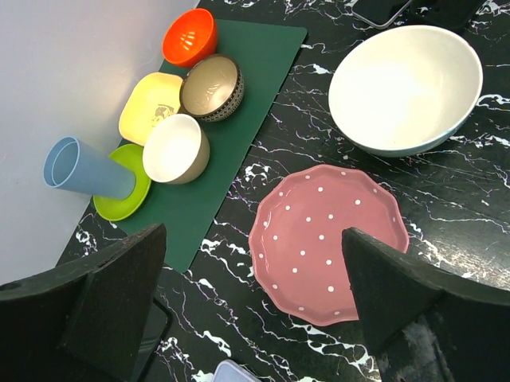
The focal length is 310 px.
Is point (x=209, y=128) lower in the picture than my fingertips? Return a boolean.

False

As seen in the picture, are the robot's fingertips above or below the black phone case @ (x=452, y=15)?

Below

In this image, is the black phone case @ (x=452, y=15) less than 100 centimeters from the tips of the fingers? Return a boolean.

True

